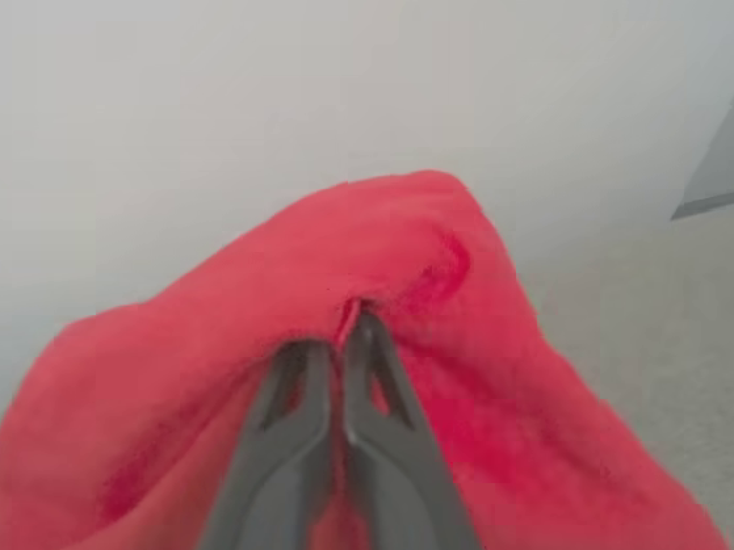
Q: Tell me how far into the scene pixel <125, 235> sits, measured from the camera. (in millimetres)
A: 465 millimetres.
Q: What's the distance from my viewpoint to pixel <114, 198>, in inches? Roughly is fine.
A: 17 inches.
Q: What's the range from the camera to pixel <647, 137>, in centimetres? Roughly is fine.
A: 56 centimetres.
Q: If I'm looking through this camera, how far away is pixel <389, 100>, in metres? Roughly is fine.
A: 0.44 metres.
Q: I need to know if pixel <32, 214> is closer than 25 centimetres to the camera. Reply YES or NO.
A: NO.
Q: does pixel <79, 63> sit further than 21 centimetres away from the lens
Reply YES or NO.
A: YES.
